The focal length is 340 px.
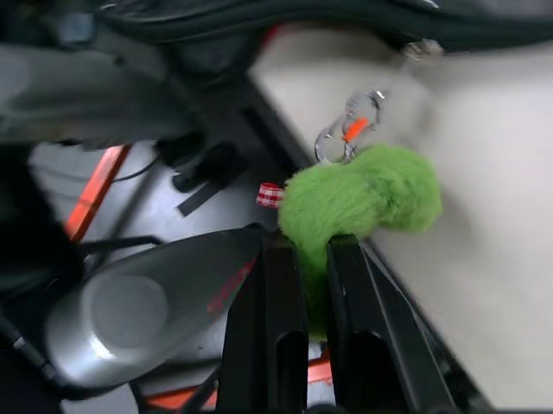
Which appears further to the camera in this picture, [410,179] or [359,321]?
[410,179]

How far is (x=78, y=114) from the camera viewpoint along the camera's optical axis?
0.355 metres

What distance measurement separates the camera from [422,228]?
0.335ft

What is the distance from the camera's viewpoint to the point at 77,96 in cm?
34.3

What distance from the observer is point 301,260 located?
83 mm

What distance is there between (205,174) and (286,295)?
1.004m

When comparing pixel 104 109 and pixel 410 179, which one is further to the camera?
pixel 104 109

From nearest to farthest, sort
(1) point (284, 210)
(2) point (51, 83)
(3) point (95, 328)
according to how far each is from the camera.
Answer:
(1) point (284, 210) → (3) point (95, 328) → (2) point (51, 83)

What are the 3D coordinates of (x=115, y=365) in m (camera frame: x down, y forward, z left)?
(0.104, 0.221, 0.103)

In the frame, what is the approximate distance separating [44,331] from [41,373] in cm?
2.7

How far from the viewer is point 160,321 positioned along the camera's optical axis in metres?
0.246

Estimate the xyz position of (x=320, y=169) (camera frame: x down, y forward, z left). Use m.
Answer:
(-0.010, 0.094, -0.013)

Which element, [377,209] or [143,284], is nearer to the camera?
[377,209]

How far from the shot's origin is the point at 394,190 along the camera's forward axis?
0.307 ft

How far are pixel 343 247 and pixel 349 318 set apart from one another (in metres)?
0.018

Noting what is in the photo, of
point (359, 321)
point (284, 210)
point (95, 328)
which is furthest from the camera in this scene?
point (95, 328)

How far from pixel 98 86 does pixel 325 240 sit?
0.373m

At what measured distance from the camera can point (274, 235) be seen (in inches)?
3.47

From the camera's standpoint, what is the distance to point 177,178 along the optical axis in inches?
48.53

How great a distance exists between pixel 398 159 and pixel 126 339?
0.212m

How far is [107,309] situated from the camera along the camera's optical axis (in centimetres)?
22.6

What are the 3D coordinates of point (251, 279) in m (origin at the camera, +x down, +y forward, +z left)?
(0.016, 0.077, 0.005)

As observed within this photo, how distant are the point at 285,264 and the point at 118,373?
0.208m
